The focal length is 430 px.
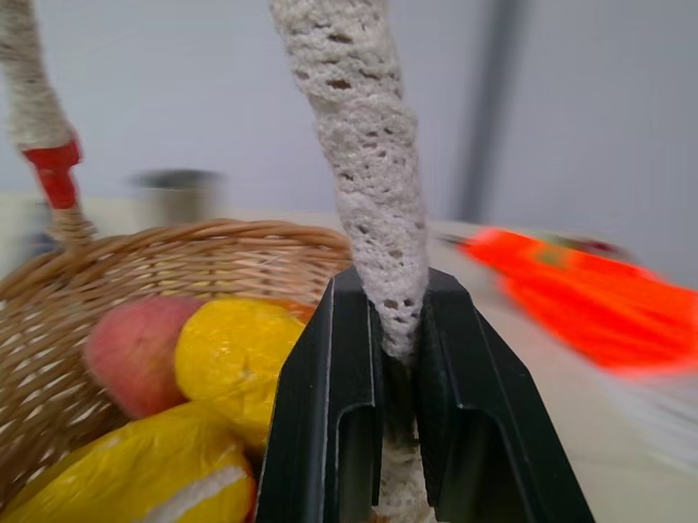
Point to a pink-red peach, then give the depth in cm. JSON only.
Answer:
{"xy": [135, 349], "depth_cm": 18.7}

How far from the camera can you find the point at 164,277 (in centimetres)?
25.8

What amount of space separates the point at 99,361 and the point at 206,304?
53 mm

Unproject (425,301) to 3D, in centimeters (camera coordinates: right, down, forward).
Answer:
(1.3, 0.7, 7.0)

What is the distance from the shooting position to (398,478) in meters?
0.08

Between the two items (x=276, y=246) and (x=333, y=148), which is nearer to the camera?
(x=333, y=148)

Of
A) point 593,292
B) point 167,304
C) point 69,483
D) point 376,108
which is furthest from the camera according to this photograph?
point 593,292

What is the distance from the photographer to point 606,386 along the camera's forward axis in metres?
0.34

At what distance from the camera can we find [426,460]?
0.07m

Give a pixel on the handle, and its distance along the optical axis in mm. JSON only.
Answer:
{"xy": [356, 132], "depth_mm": 63}

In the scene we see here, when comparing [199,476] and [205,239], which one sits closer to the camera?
[199,476]

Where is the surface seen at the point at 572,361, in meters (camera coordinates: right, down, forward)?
(0.197, 0.087, 0.369)

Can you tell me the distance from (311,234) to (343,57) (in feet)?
0.70

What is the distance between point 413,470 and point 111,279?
0.712 ft

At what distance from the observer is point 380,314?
6.9 centimetres

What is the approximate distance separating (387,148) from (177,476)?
14.6 cm

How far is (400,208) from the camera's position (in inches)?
2.55

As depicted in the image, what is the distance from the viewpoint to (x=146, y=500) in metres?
0.15

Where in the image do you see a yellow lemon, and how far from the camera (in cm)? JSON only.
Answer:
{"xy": [236, 355], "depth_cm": 16.5}

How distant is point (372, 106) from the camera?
6.2cm
